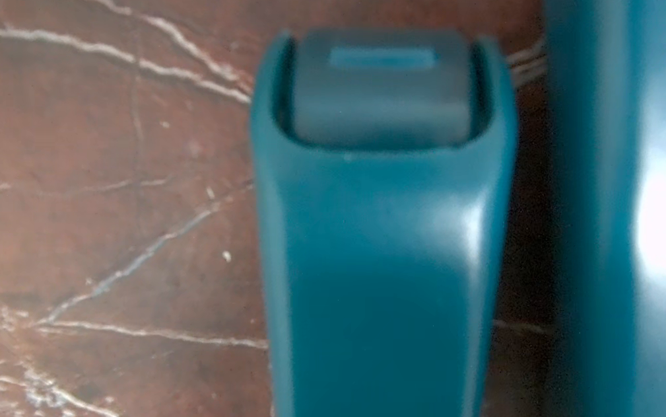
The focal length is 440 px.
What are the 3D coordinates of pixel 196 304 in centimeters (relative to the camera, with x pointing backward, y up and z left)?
(-9.5, -1.9, 2.8)

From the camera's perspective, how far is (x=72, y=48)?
0.079 meters

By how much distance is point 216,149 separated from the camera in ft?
0.265

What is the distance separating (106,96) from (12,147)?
23 millimetres

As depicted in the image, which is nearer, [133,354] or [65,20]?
[65,20]

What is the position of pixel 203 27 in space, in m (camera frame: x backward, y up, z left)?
(-0.073, 0.027, 0.020)

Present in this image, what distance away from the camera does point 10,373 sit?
112mm

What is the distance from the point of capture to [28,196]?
9.2cm

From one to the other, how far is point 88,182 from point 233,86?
0.035m

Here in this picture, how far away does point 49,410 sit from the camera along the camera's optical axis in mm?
115

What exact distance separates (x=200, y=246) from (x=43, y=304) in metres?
0.041

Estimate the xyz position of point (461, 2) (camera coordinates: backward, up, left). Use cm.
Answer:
(-6.5, 2.9, -1.9)

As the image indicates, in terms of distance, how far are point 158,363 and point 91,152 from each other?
45mm

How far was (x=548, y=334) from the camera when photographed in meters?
0.082

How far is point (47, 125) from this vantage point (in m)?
0.085

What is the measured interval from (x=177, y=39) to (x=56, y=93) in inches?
1.00

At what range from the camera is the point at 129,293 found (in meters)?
0.097

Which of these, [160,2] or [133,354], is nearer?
[160,2]

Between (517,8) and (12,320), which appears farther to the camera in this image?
(12,320)

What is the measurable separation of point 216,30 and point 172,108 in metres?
0.015

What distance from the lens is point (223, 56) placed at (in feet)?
0.244
